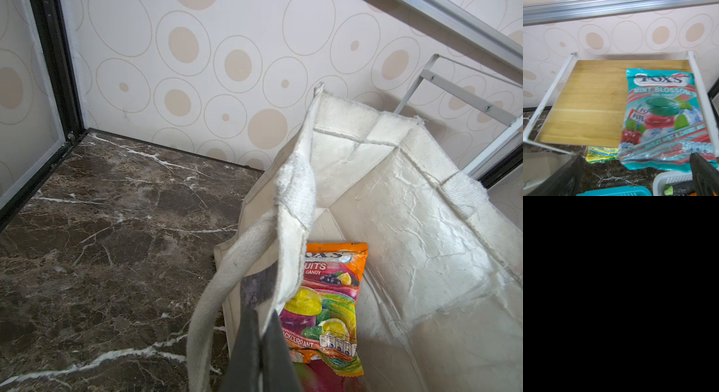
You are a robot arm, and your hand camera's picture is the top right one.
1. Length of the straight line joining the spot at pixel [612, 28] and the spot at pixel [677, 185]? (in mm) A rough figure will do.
535 millimetres.
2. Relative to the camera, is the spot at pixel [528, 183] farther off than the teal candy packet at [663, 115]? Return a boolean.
True
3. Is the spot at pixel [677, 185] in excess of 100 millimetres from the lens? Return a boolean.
True
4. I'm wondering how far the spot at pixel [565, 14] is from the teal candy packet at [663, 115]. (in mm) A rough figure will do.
331 millimetres.
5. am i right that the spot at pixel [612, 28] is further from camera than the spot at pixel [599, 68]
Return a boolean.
True
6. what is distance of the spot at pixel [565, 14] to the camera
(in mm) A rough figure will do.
297 millimetres.
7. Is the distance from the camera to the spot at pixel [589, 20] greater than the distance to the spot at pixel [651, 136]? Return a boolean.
True
